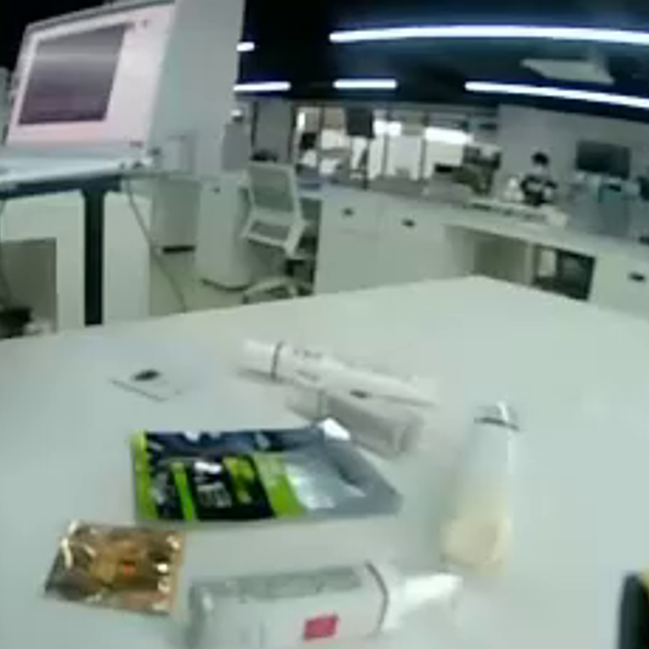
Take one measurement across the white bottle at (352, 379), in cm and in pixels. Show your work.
Real size ≈ 18.0 cm
Edge pixels: (245, 352), (436, 400)
Size in pixels = √((436 - 245)² + (400 - 352)²) = 197 px
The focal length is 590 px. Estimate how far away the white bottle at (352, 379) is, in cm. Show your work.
Depth = focal length × real size / size in pixels = 590 × 18.0 / 197 = 53.9 cm
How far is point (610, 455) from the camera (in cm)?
43.0
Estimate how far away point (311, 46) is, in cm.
506.6
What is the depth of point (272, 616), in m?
0.220
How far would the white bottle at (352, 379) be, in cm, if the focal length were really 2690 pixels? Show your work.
Depth = focal length × real size / size in pixels = 2690 × 18.0 / 197 = 245.8 cm
